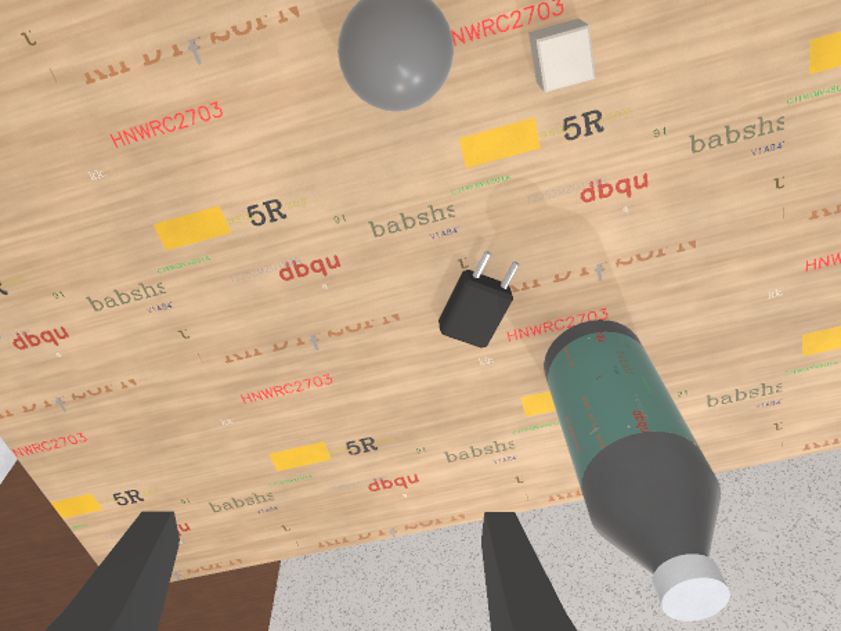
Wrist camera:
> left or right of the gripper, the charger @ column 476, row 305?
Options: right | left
right
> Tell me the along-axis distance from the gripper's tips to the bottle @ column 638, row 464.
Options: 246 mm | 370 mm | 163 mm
163 mm
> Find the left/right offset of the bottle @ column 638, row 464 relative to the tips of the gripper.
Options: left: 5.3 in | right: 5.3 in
right: 5.3 in
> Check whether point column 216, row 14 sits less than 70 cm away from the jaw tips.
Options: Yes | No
Yes
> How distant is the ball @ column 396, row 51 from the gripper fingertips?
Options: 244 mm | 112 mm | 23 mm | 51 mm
244 mm
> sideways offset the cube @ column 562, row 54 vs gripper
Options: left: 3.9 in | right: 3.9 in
right: 3.9 in
